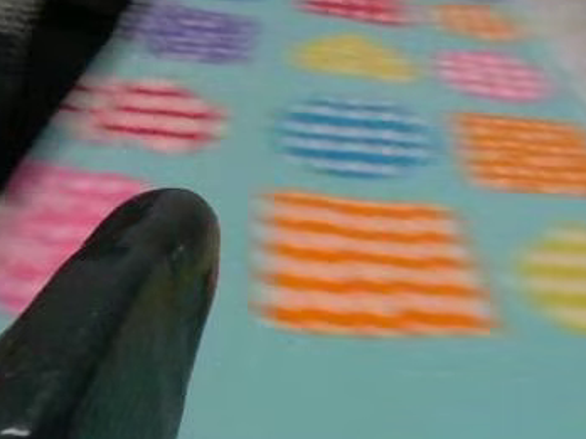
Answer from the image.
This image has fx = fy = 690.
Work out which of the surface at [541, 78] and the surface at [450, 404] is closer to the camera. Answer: Going with the surface at [450, 404].
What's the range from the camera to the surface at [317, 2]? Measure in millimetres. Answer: I'd say 808 mm.
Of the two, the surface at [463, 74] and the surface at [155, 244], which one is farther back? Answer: That's the surface at [463, 74].
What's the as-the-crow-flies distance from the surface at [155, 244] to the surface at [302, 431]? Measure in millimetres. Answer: Estimated: 252 mm.
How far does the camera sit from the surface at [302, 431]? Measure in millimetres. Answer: Somewhere near 317 mm.
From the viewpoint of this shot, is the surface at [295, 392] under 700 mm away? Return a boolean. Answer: True
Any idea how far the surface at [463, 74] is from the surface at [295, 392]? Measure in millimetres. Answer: ~464 mm
